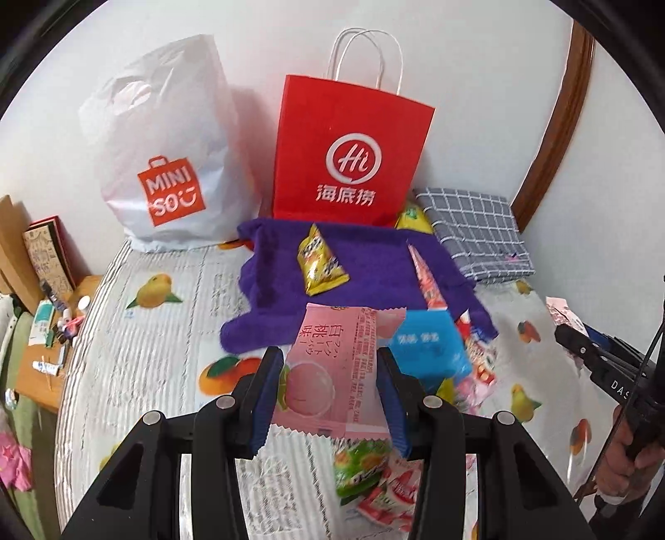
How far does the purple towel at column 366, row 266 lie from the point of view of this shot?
I'd say 40.5 centimetres.
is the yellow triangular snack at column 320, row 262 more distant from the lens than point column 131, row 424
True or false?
True.
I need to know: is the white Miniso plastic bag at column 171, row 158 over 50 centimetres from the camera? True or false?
False.
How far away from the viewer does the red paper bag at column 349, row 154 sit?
Close to 33.9 centimetres.
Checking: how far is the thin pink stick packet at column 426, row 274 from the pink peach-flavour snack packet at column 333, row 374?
Around 32.2 centimetres.
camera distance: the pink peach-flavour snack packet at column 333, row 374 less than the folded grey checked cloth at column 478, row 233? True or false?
True.
